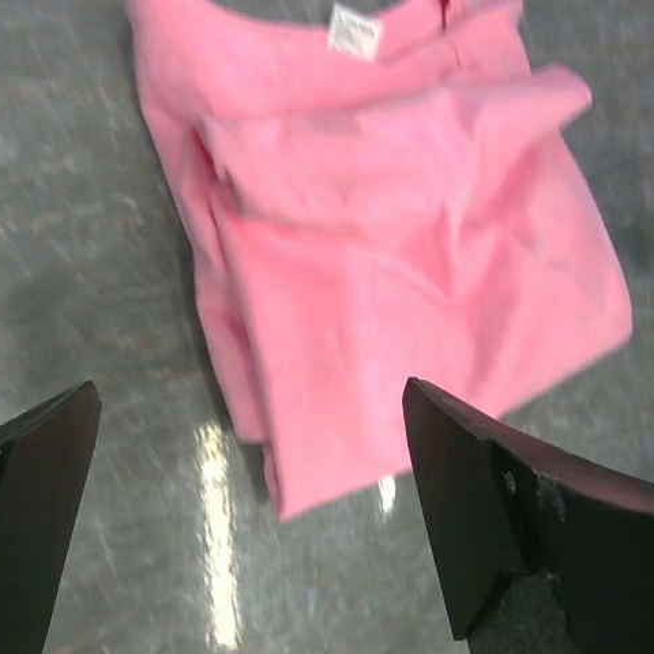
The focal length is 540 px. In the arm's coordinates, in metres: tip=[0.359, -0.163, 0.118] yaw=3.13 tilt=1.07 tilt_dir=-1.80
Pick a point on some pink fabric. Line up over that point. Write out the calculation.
Pink fabric: at (391, 218)
Where the gripper would land: (169, 401)
Error right in the image ≈ 0.089 m
Error up in the image ≈ 0.081 m
Image right, in the arm's axes = (cos(yaw), sin(yaw)) = (cos(3.13), sin(3.13)) = (-1.000, 0.012)
Image up, in the arm's axes = (-sin(yaw), cos(yaw)) = (-0.012, -1.000)
Move = error right × image right + error up × image up = 0.089 × (-1.000, 0.012) + 0.081 × (-0.012, -1.000) = (-0.090, -0.080) m
Goal = tip + move = (0.359, -0.163) + (-0.090, -0.080) = (0.269, -0.243) m
Distance to move = √((-0.090)² + (-0.080)²) = 0.120 m
Lined up to begin with (within 0.02 m)? 0.120 ≥ 0.02, so no
